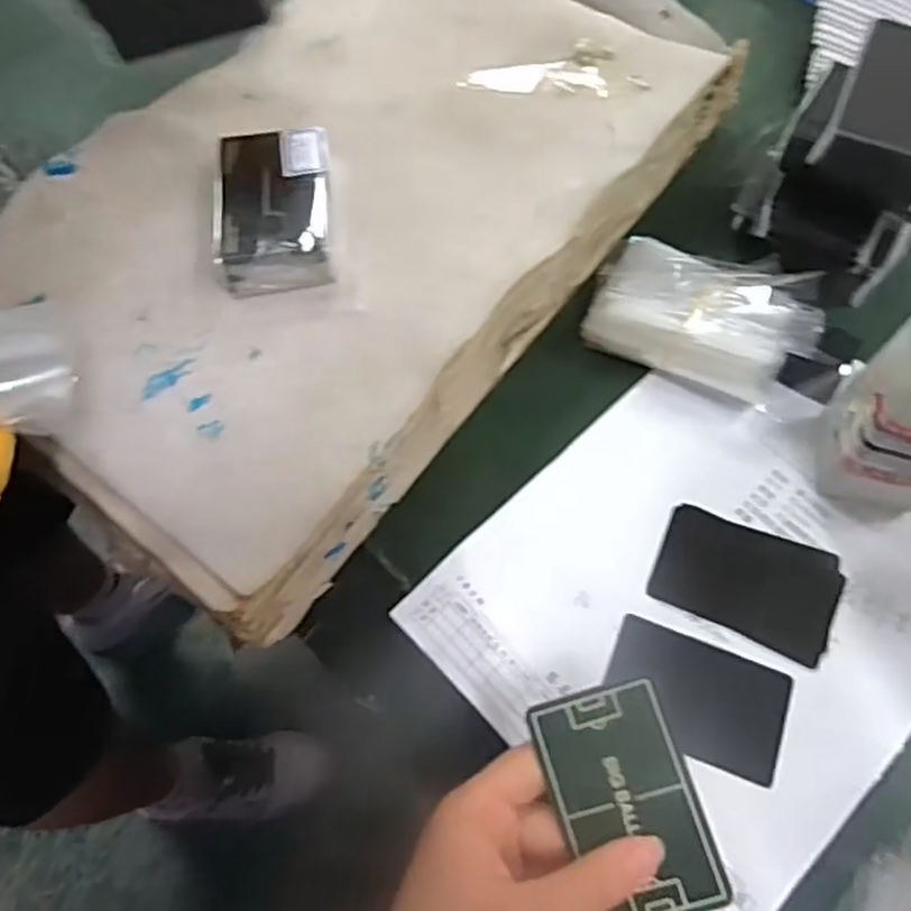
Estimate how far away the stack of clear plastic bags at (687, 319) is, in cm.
43.1
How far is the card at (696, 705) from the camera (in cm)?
36.8
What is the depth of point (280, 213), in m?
0.390
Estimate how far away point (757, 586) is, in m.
0.389
